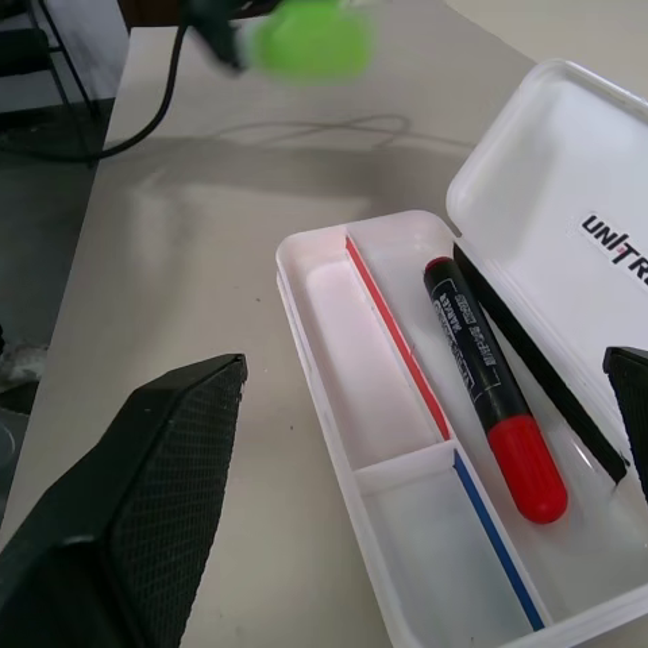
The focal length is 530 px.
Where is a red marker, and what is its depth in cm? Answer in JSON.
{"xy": [492, 386], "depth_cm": 19.1}
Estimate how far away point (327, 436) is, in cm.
19.3
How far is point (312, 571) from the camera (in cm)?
16.5
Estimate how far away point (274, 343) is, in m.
0.238
